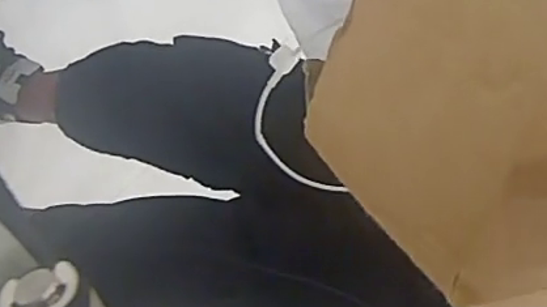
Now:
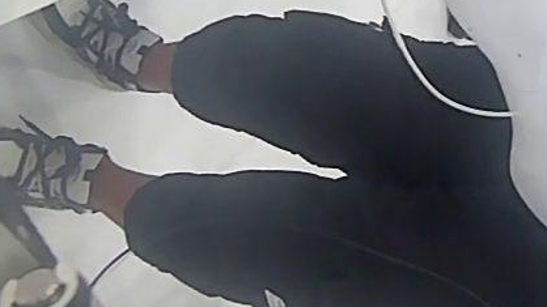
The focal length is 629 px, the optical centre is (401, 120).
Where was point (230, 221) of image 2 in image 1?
[120, 250]
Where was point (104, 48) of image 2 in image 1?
out of view
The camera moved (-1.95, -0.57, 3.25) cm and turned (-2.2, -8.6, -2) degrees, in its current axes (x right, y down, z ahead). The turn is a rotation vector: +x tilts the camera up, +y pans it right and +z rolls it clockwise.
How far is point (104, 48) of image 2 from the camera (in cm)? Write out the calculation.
In image 1: out of view, so can't triangulate
Depth by eye ≈ 116.1 cm
